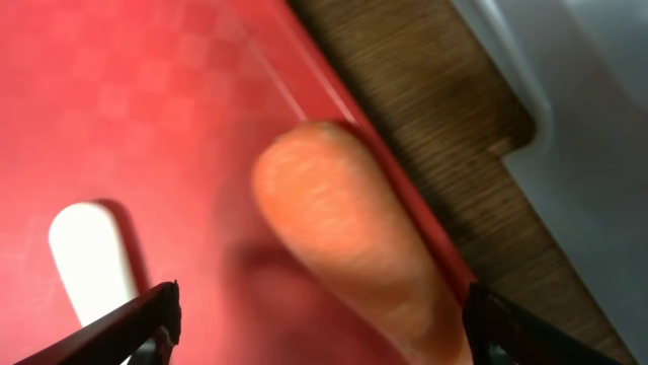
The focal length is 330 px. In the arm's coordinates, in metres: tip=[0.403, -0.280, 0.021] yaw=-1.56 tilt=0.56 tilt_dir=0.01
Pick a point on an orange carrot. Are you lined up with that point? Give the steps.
Orange carrot: at (331, 208)
Spot straight below the gripper: (321, 282)
Gap right in the picture ≈ 0.003 m
Gap up in the picture ≈ 0.026 m
Picture right, in the arm's axes = (cos(yaw), sin(yaw)) = (cos(-1.56), sin(-1.56)) = (0.011, -1.000)
Picture up, in the arm's axes = (-sin(yaw), cos(yaw)) = (1.000, 0.011)
Move = gap right × picture right + gap up × picture up = 0.003 × (0.011, -1.000) + 0.026 × (1.000, 0.011) = (0.026, -0.003) m
New position = tip + move = (0.403, -0.280) + (0.026, -0.003) = (0.429, -0.283) m
Distance to move = √(0.026² + (-0.003)²) = 0.026 m
Lined up (within 0.02 m)? 0.026 ≥ 0.02, so no
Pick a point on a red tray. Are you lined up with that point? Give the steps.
Red tray: at (156, 86)
Spot straight below the gripper: (321, 282)
Gap right in the picture ≈ -0.063 m
Gap up in the picture ≈ 0.073 m
Picture right, in the arm's axes = (cos(yaw), sin(yaw)) = (cos(-1.56), sin(-1.56)) = (0.011, -1.000)
Picture up, in the arm's axes = (-sin(yaw), cos(yaw)) = (1.000, 0.011)
Move = gap right × picture right + gap up × picture up = -0.063 × (0.011, -1.000) + 0.073 × (1.000, 0.011) = (0.072, 0.064) m
New position = tip + move = (0.403, -0.280) + (0.072, 0.064) = (0.475, -0.216) m
Distance to move = √(0.072² + 0.064²) = 0.096 m
Lined up (within 0.02 m)? 0.096 ≥ 0.02, so no
